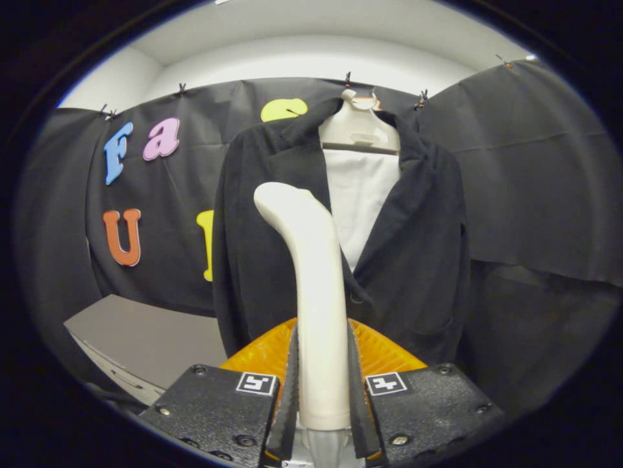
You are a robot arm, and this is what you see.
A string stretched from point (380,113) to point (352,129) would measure 3.4 inches.
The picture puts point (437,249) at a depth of 10.7 inches.
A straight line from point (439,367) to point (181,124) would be 40.0 inches long.
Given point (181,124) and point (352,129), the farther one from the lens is point (181,124).
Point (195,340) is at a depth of 14.0 inches.
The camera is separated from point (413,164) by 10.1 inches.
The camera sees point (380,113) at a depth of 11.6 inches.
